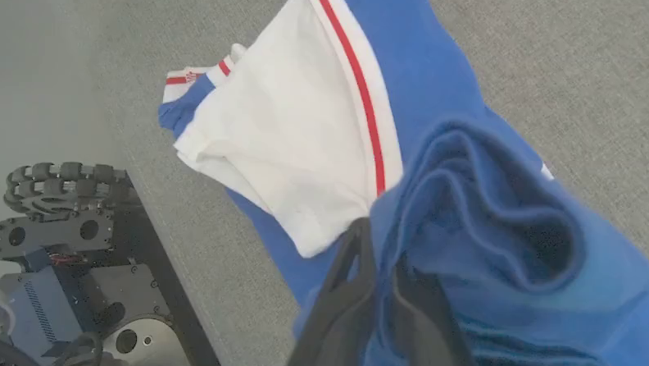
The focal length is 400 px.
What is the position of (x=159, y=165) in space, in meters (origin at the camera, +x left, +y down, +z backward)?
(0.116, -0.012, -0.301)

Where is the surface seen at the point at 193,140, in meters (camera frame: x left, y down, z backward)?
(0.077, -0.025, -0.252)

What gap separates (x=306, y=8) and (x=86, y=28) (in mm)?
216

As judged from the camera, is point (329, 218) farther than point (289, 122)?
No

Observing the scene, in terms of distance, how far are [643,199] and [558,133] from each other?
55mm

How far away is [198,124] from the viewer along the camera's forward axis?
0.838 feet

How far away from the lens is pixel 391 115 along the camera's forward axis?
21.0 centimetres

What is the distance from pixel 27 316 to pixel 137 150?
14.66 inches

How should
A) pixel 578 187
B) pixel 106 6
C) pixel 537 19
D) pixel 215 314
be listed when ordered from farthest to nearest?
pixel 106 6 → pixel 215 314 → pixel 537 19 → pixel 578 187

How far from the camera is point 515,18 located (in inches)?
9.33

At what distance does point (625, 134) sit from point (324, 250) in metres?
0.176

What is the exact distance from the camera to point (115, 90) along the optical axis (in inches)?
12.90

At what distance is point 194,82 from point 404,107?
0.145 m

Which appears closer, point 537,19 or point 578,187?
point 578,187

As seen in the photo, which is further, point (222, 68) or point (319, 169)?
point (222, 68)

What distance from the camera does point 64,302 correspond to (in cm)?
52.0

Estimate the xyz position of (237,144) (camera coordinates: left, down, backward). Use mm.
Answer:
(50, -22, -241)

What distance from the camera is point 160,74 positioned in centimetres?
31.1

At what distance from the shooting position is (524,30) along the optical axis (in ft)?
0.767

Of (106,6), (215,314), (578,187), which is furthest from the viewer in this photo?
(106,6)

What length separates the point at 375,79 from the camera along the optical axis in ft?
0.703

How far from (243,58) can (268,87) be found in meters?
0.027

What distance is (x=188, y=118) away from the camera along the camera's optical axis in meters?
0.272
